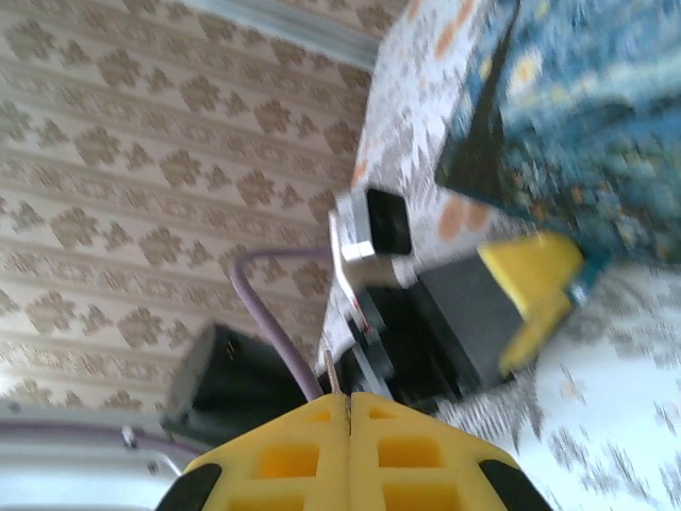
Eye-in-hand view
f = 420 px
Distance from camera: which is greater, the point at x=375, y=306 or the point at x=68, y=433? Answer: point at x=68, y=433
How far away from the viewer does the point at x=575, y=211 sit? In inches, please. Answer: 5.7
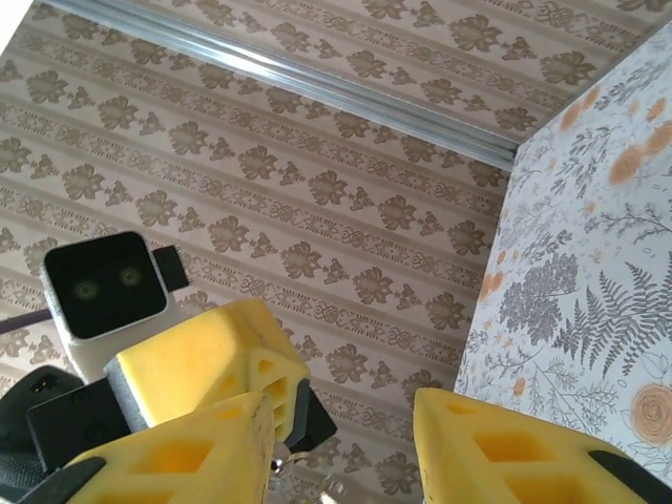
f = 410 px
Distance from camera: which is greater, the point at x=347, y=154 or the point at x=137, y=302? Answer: point at x=347, y=154
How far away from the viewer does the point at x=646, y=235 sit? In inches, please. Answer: 13.4
